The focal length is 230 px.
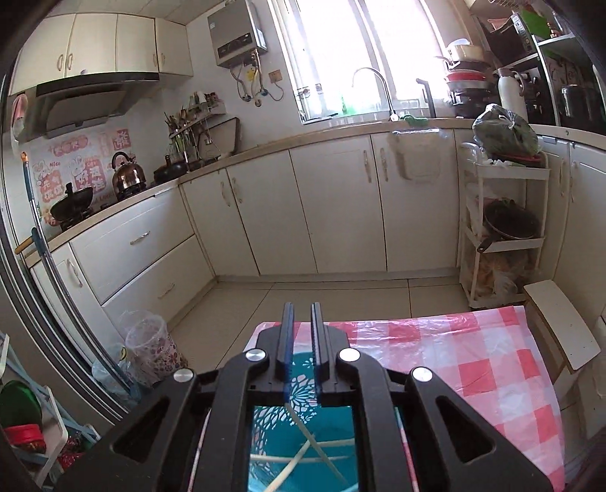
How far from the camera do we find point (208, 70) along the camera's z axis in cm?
130.3

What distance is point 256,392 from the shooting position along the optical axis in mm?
66

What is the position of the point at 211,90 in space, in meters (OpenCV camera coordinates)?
(-0.715, -1.269, 1.387)

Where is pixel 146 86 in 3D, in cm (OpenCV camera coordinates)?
(-103.6, -110.2, 96.2)

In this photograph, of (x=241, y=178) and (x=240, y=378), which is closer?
(x=240, y=378)

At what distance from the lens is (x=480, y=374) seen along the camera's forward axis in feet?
0.76

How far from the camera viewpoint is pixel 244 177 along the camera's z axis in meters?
1.12

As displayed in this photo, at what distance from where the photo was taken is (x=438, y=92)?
1051 millimetres

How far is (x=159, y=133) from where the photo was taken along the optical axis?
5.057 feet

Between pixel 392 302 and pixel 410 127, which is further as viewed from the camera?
pixel 392 302

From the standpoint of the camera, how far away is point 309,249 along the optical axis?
1.22 metres

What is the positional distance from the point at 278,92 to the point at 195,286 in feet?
4.67

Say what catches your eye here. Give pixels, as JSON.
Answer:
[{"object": "white shelf rack", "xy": [504, 227]}, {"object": "table", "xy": [492, 360]}, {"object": "teal holder", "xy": [300, 438]}]

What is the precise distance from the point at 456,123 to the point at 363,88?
0.79 m

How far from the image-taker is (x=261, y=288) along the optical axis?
1.41 m

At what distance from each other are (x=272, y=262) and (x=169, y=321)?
0.71 metres

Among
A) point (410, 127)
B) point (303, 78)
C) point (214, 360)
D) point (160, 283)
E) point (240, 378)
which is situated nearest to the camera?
point (240, 378)

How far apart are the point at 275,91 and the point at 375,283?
1408 mm
